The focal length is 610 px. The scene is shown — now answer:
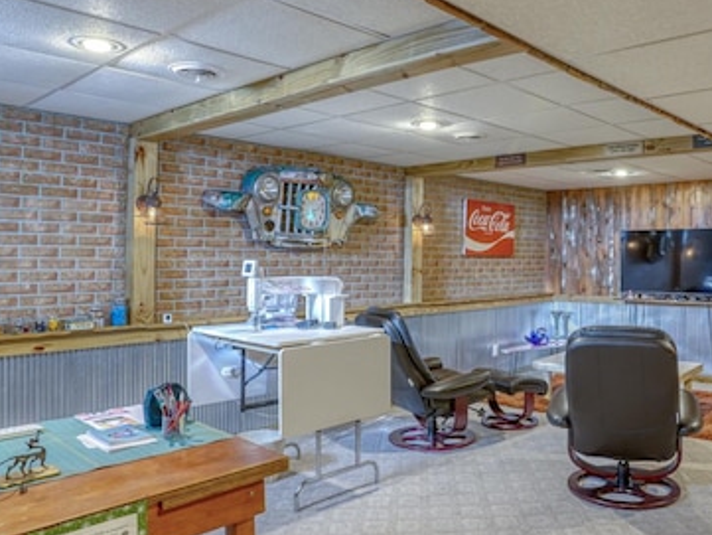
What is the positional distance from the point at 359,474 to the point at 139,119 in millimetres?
2789

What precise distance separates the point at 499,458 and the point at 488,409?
4.33 ft

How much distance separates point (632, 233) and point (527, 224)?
54.2 inches

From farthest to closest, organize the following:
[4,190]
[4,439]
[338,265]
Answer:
[338,265] > [4,190] > [4,439]

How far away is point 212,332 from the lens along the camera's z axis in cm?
404

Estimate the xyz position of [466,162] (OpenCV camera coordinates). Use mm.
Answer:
(1066, -996, 5708)

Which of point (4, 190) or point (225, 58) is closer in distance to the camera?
point (225, 58)

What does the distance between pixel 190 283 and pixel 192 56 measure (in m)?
2.27

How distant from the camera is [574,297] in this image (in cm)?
766

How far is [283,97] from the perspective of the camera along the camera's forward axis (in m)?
3.18

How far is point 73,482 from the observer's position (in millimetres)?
1954

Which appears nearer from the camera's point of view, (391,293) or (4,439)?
(4,439)

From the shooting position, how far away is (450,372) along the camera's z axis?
16.3ft

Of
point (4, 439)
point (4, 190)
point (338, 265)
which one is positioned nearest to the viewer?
point (4, 439)

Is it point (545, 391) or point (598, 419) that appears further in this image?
point (545, 391)

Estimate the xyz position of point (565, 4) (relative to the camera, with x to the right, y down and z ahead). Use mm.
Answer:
(614, -771, 1701)

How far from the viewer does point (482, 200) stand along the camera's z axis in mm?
7158

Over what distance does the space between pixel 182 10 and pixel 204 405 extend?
307cm

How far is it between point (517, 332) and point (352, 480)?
3945 mm

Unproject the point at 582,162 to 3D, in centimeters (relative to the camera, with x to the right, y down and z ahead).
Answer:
(196, -90, 501)

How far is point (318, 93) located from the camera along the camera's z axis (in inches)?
120

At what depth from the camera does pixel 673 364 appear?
2.99m

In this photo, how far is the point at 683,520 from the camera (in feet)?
10.1
